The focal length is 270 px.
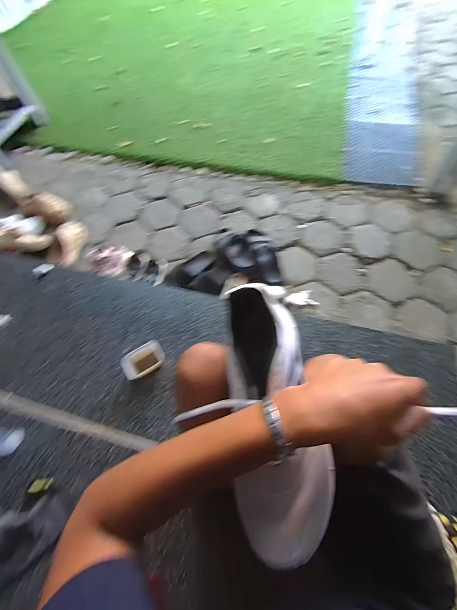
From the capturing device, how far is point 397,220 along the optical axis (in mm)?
1261

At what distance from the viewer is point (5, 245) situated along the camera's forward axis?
45.74 inches

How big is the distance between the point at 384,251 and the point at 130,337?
1152mm

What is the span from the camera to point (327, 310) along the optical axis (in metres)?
1.048

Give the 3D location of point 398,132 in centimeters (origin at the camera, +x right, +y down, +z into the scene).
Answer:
(95.9, -97.4, 150.9)

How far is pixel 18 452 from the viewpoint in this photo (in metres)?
0.635

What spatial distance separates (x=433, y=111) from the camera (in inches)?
65.17

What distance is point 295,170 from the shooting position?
148.4 centimetres

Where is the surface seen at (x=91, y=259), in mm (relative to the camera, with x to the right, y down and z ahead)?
(-585, -193, 1142)

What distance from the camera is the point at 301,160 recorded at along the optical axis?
4.973 feet

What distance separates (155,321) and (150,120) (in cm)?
144.9

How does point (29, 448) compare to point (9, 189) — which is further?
point (9, 189)

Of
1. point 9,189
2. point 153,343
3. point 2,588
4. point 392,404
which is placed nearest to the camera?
point 392,404

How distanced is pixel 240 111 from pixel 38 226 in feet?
4.420

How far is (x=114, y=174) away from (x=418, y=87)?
1897 millimetres

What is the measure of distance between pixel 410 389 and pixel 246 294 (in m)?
0.189

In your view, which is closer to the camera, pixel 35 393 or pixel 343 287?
pixel 35 393

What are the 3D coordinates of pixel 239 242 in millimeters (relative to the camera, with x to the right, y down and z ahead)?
(46, -271, 1160)

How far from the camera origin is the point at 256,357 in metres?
0.316

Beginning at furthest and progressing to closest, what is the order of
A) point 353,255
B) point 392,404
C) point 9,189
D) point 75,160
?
point 75,160 > point 9,189 > point 353,255 > point 392,404

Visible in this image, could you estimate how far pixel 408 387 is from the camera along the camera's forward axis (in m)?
0.255

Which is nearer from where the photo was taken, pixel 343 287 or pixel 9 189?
pixel 343 287

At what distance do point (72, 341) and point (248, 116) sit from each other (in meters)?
1.641
